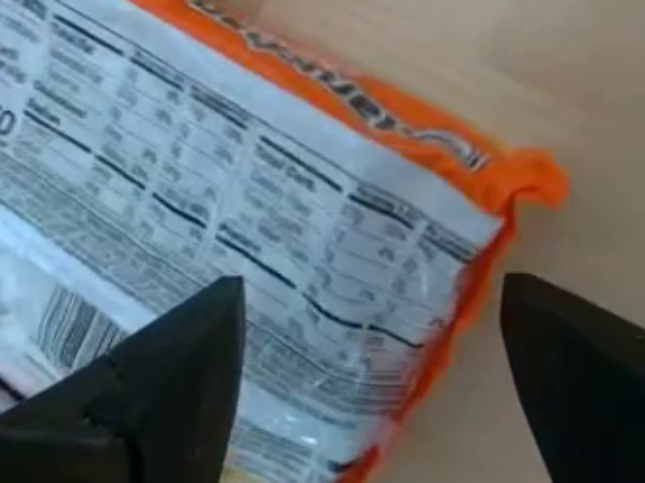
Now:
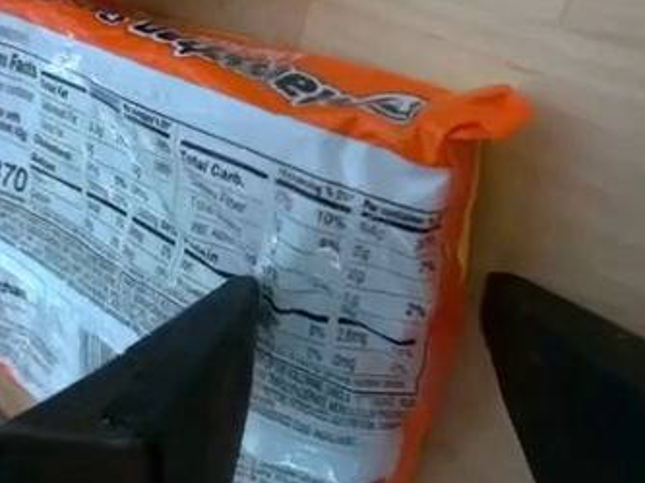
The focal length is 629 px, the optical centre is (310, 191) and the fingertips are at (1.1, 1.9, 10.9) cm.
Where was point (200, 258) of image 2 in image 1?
[238, 247]
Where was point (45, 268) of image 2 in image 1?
[22, 220]
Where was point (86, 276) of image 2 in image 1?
[81, 239]
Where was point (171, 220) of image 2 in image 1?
[209, 205]
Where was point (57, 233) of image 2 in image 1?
[45, 188]
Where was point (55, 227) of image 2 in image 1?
[43, 182]
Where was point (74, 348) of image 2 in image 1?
[40, 302]
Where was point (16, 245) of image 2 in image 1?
out of view
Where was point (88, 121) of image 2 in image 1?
[117, 85]
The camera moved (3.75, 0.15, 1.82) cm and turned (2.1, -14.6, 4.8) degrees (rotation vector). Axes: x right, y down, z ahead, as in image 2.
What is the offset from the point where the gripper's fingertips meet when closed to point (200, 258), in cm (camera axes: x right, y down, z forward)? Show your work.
Same point in image 1: (238, 247)
Lens distortion: small
With the camera's turn undone = (238, 247) rotated by (-2.1, 14.6, -4.8) degrees = (405, 270)
Shift in x = 405 - 200 = 205 px
Pixels from centre = 405 - 310 = 95 px
Depth = (focal length * move right - pixels from centre * move ahead) / shift = (629 * 3.75 - 95 * 1.82) / 205 = (2358.75 - 172.9) / 205 = 2185.85 / 205 = 10.7 cm
Right of the camera = (x - centre x) * depth / focal length = (200 - 310) * 10.7 / 629 = -1.9 cm
Down from the camera = (y - centre y) * depth / focal length = (258 - 191) * 10.7 / 629 = 1.1 cm
From the fingertips = (right, down, depth) - fingertips = (-1.9, 1.1, 10.7) - (1.1, 1.9, 10.9) = (-3.0, -0.8, -0.2) cm
Is that point where the fingertips would close? maybe
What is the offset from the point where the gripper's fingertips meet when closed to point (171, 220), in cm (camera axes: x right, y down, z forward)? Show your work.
Same point in image 1: (209, 205)
Lens distortion: small
With the camera's turn undone = (209, 205) rotated by (-2.1, 14.6, -4.8) degrees = (373, 230)
Shift in x = 373 - 171 = 202 px
Pixels from centre = 373 - 310 = 63 px
Depth = (focal length * move right - pixels from centre * move ahead) / shift = (629 * 3.75 - 63 * 1.82) / 202 = (2358.75 - 114.66) / 202 = 2244.09 / 202 = 11.1 cm
Right of the camera = (x - centre x) * depth / focal length = (171 - 310) * 11.1 / 629 = -2.5 cm
Down from the camera = (y - centre y) * depth / focal length = (220 - 191) * 11.1 / 629 = 0.5 cm
From the fingertips = (right, down, depth) - fingertips = (-2.5, 0.5, 11.1) - (1.1, 1.9, 10.9) = (-3.6, -1.4, 0.2) cm
Is that point where the fingertips would close? maybe
